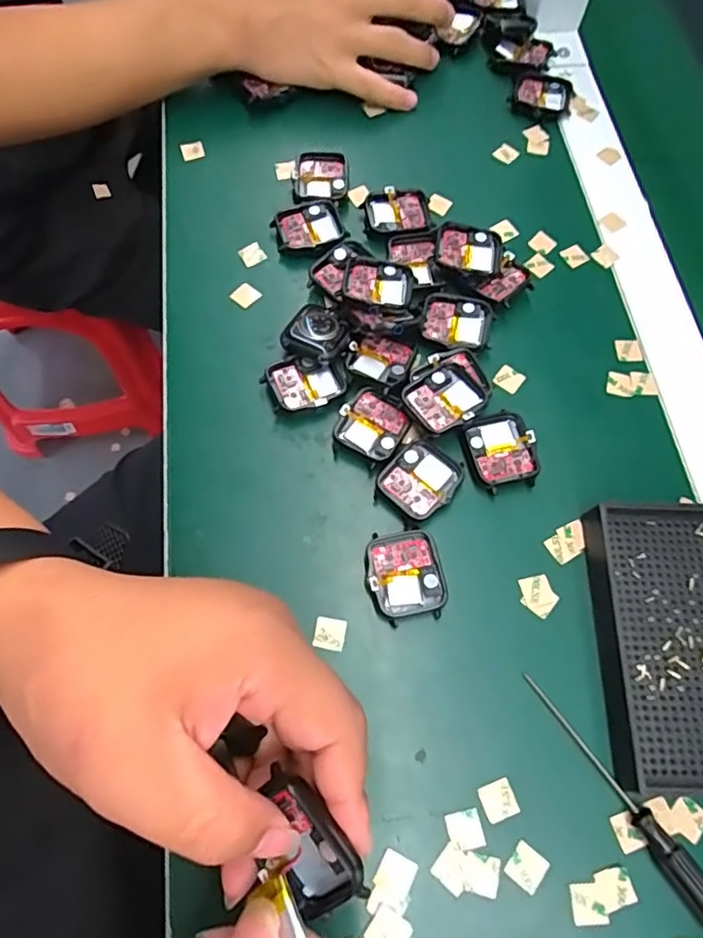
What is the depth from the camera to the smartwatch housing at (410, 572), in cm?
30.9
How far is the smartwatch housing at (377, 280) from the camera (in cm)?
36.9
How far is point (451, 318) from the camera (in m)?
0.366
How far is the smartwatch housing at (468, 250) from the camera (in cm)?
38.1
